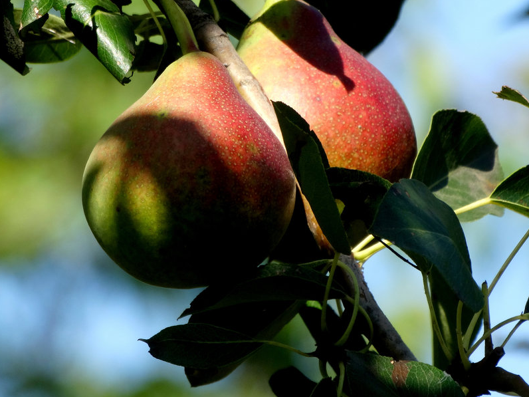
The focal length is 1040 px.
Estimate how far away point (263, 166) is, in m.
0.332
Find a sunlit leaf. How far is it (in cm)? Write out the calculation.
Location: (428, 236)
Opposite edges: (389, 189), (482, 304)
Size in the image = √((482 − 389)² + (304 − 189)²) = 148 px
Physical size ≈ 4.2 cm
Distance = focal length × physical size / size in the image = 1040 × 4.2 / 148 = 29.5 cm
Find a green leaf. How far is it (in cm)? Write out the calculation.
Location: (270, 287)
Opposite edges: (183, 313), (338, 282)
Size in the image = √((338 − 183)² + (313 − 282)²) = 158 px
Physical size ≈ 4.9 cm
Distance = focal length × physical size / size in the image = 1040 × 4.9 / 158 = 32.3 cm
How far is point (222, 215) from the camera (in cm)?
32.2
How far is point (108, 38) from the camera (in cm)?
36.7
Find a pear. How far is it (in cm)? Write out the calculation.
Location: (189, 181)
Opposite edges: (169, 286), (212, 56)
Size in the image = √((212 − 169)² + (286 − 56)²) = 234 px
Physical size ≈ 7.4 cm
Distance = focal length × physical size / size in the image = 1040 × 7.4 / 234 = 32.9 cm
